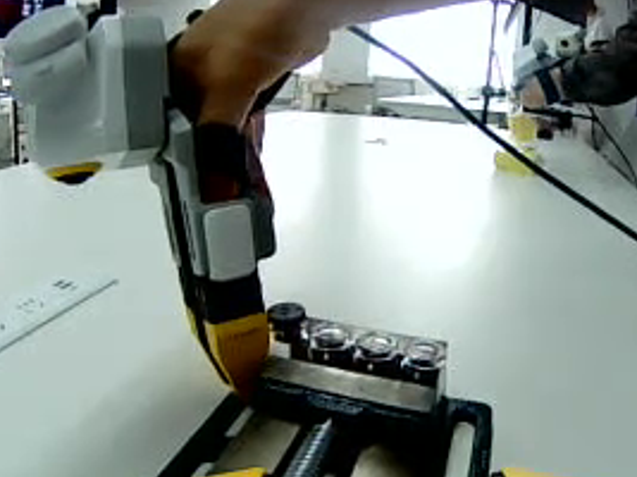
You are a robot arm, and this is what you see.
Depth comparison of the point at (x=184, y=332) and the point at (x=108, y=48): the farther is the point at (x=184, y=332).
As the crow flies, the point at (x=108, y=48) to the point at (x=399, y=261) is 338mm.
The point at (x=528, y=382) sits 275mm from the camera.
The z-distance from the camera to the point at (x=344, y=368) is 226mm.
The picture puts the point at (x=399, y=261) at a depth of 463mm.
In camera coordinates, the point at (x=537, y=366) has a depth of 291mm.
